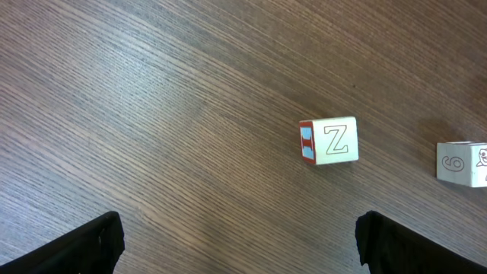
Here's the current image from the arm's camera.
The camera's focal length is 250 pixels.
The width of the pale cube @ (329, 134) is 37 mm.
